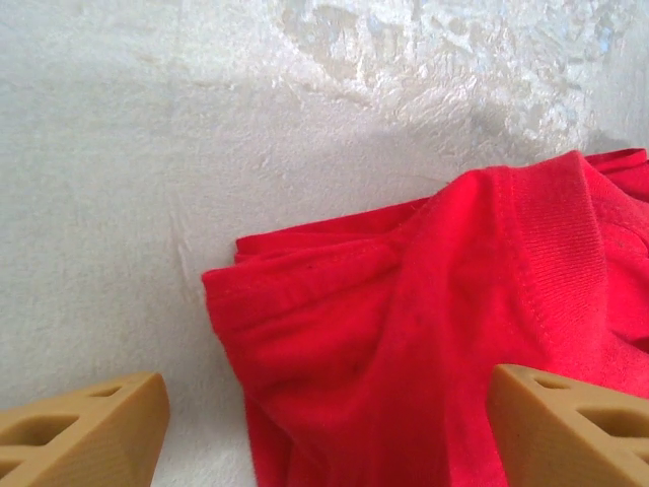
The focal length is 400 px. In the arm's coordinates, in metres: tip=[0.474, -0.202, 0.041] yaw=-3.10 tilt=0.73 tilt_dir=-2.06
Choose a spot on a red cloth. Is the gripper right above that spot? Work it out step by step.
Red cloth: pixel (366, 325)
Where the gripper would land: (320, 383)
Gap right in the picture ≈ 0.012 m
Gap up in the picture ≈ 0.014 m
Picture right, in the arm's axes = (cos(yaw), sin(yaw)) = (cos(-3.10), sin(-3.10)) = (-0.999, -0.042)
Picture up, in the arm's axes = (-sin(yaw), cos(yaw)) = (0.042, -0.999)
Move = gap right × picture right + gap up × picture up = 0.012 × (-0.999, -0.042) + 0.014 × (0.042, -0.999) = (-0.011, -0.014) m
New position = tip + move = (0.474, -0.202) + (-0.011, -0.014) = (0.463, -0.216) m
Length of the move = √((-0.011)² + (-0.014)²) = 0.018 m
Lined up (within 0.02 m)? 0.018 < 0.02, so yes
